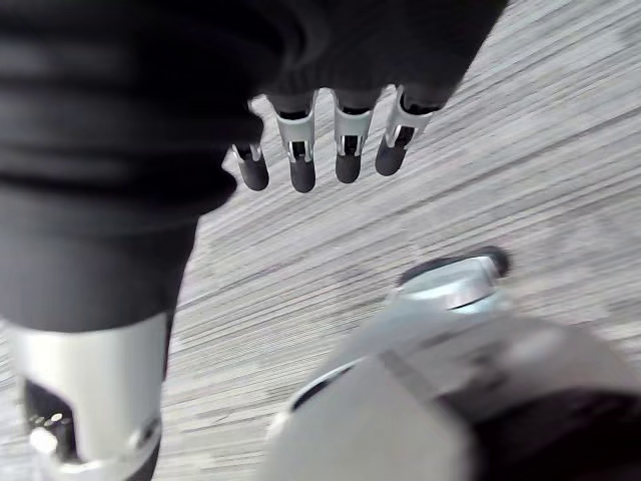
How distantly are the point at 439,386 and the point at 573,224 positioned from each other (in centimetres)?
41.8

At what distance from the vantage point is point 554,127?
0.412 meters

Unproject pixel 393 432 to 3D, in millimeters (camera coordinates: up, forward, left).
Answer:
(-66, 111, -30)

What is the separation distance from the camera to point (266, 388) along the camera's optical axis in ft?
1.990

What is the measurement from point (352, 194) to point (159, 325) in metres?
0.464

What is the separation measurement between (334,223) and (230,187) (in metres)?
0.479

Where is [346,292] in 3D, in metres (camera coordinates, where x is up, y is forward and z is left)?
(-0.072, 0.536, -0.062)

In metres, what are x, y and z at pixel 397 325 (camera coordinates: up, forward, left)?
(-0.059, 0.244, -0.069)

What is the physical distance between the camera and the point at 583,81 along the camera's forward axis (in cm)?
39.8

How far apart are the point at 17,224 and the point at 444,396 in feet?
0.466

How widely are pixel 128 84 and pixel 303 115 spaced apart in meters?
0.141

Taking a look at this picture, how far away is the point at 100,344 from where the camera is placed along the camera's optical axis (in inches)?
3.48

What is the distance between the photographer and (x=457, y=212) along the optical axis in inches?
18.18

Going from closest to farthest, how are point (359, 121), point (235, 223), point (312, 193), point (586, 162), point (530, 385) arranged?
point (530, 385)
point (359, 121)
point (586, 162)
point (312, 193)
point (235, 223)

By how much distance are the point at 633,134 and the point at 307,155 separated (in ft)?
1.494

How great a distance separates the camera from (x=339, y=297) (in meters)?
0.542

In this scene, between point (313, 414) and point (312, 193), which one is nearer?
point (313, 414)

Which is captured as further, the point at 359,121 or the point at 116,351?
the point at 359,121

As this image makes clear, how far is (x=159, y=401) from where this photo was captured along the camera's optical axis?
0.114 metres

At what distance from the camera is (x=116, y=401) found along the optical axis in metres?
0.098

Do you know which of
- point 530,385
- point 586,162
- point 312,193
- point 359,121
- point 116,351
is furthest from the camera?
point 312,193

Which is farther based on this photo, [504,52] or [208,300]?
[208,300]

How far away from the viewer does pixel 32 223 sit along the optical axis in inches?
2.55
